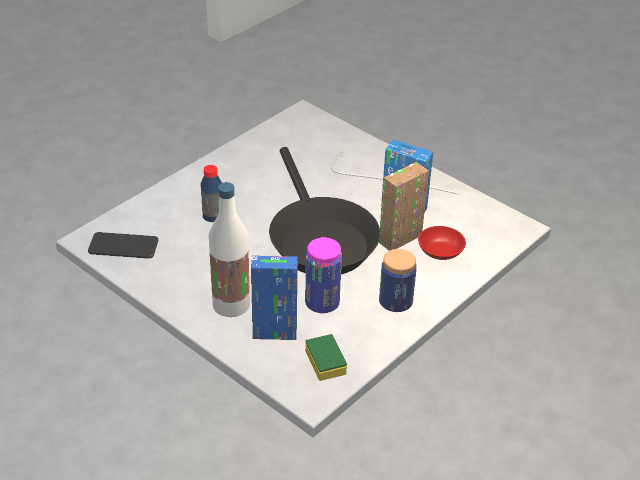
Input: How far into the scene is point <271, 438>, counting from the camera?
[A] 0.70 m [B] 1.72 m [C] 2.71 m [D] 1.10 m
Output: C
Input: How far into the scene is the bottle at pixel <210, 193>, counting from the camera?
[A] 1.09 m [B] 4.99 m [C] 2.33 m [D] 10.66 m
Output: C
Input: How far into the scene is point <274, 469>, counting from the camera?
[A] 1.29 m [B] 2.63 m [C] 5.39 m [D] 0.63 m
Output: B
Input: How far into the scene is the bowl at pixel <441, 242>, counting from the camera?
[A] 3.34 m [B] 2.34 m
Output: B
Input: How far into the scene is the pan at pixel <322, 223>, counting from the camera?
[A] 1.28 m [B] 2.38 m [C] 0.69 m [D] 0.37 m
Output: B
Input: How far into the scene is point <286, 248>, counting from the camera?
[A] 1.53 m [B] 3.50 m [C] 2.32 m [D] 1.01 m
Output: C
